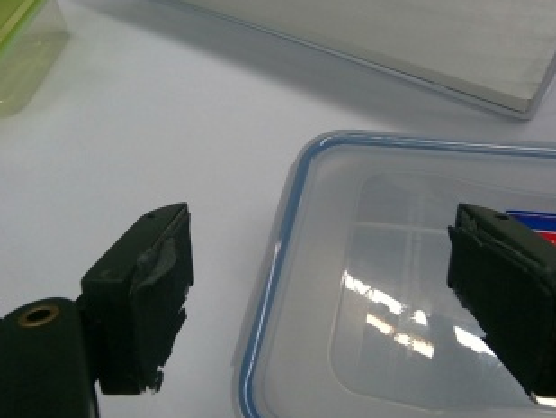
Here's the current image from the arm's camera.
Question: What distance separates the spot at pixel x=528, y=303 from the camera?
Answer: Close to 7.1 cm.

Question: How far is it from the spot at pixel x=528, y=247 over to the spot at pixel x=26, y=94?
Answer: Straight line: 39.9 cm.

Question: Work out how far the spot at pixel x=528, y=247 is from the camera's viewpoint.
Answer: Approximately 7.4 cm.

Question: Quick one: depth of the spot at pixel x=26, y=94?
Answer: 34.7 cm from the camera.

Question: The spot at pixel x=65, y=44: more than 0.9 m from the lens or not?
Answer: No

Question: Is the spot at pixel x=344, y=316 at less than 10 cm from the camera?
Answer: No

